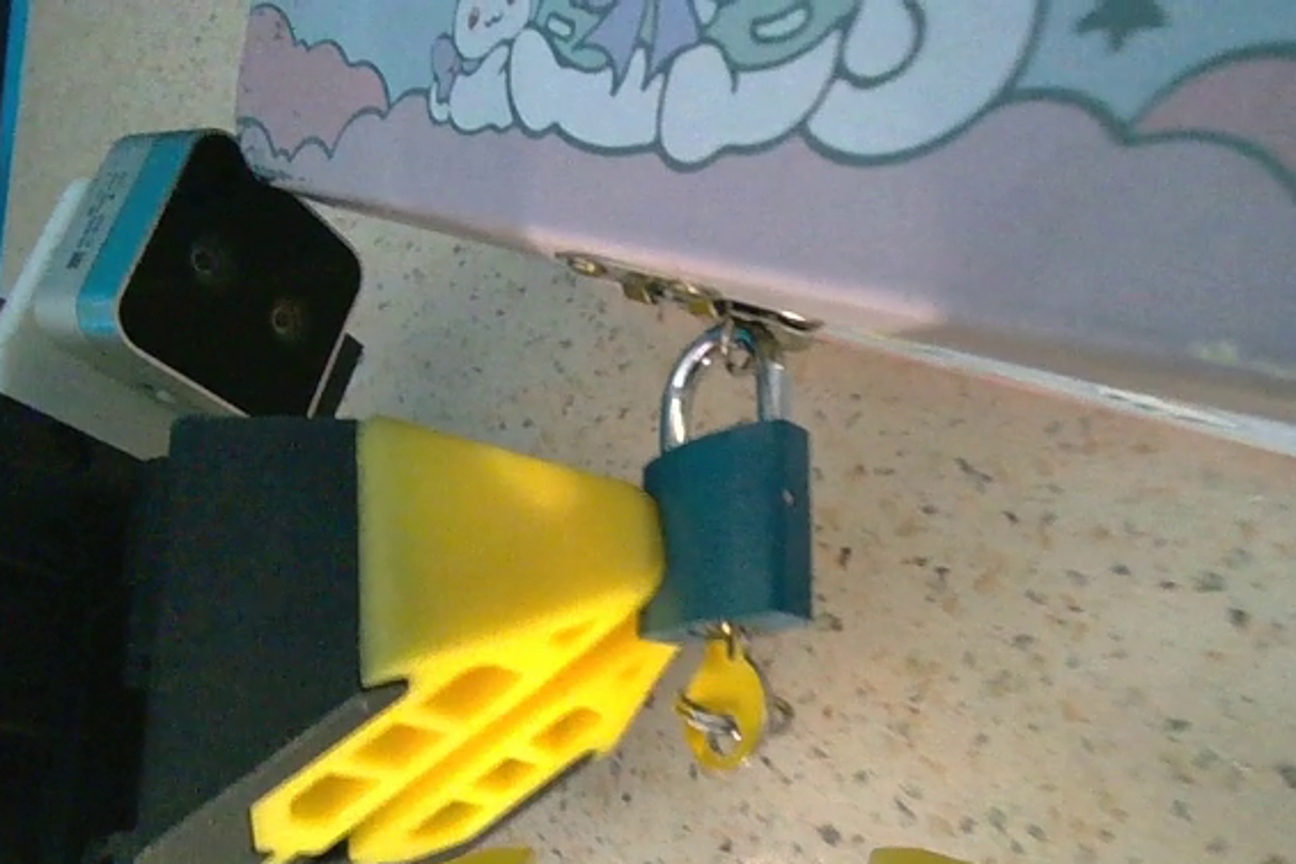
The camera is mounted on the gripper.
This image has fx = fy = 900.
**Question:** Compute the real length of the small dark-blue padlock at pixel (728, 491). A rough figure will do.
**Answer:** 4 centimetres

**Question:** Estimate the distance from the camera to the small dark-blue padlock at pixel (728, 491). A rough figure will do.
**Answer:** 11 centimetres

